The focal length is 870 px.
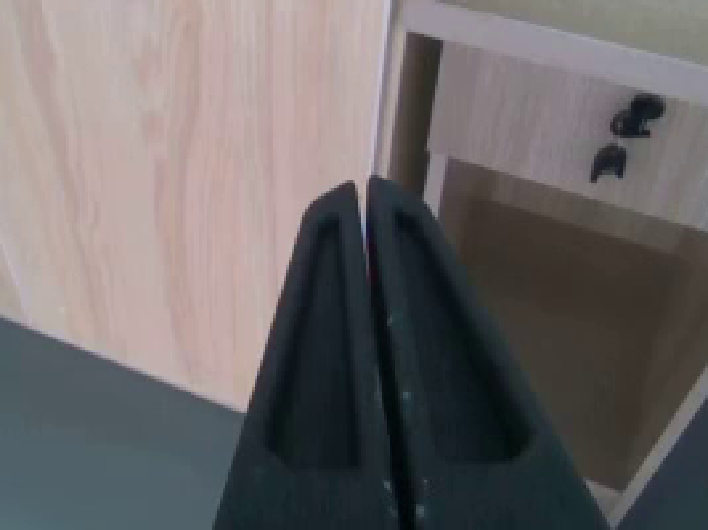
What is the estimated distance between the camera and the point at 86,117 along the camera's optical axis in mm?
746

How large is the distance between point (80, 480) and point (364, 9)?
2.182 ft

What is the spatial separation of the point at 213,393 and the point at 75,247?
0.764 feet

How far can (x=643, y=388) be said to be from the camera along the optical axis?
0.958 m

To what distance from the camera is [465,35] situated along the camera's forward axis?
573 mm

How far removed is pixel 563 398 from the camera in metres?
0.993

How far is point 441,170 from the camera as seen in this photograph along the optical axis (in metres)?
0.690

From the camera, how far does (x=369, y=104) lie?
0.639 m

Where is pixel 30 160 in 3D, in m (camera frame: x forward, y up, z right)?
(0.816, 0.095, -0.303)

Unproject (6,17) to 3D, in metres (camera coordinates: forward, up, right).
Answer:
(0.696, 0.197, -0.278)

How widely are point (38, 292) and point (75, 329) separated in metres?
0.063

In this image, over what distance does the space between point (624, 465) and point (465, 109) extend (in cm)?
48.7

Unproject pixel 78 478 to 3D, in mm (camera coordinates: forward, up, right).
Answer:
(998, -248, -314)

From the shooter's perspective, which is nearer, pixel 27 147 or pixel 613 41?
pixel 613 41

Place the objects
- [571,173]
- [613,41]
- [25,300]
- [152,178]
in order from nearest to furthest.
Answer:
1. [613,41]
2. [571,173]
3. [152,178]
4. [25,300]

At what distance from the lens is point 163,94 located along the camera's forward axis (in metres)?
0.697

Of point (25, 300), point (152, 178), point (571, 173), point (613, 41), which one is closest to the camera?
point (613, 41)

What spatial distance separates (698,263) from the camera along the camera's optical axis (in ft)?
2.813

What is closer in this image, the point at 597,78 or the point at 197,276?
the point at 597,78

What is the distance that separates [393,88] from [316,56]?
0.058 m

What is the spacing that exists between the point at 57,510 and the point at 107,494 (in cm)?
5.7

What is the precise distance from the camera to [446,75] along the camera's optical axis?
61.5cm

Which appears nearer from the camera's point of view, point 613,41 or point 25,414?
point 613,41
